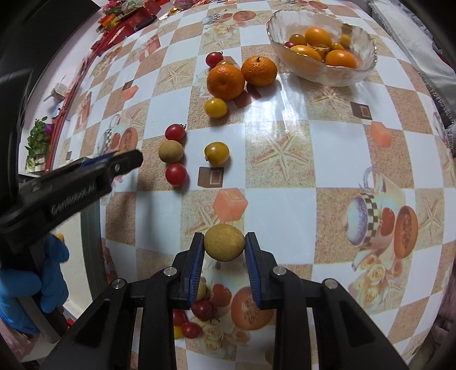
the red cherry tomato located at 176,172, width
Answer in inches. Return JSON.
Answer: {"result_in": 0.8}
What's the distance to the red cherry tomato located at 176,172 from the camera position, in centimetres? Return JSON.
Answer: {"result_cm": 15.7}
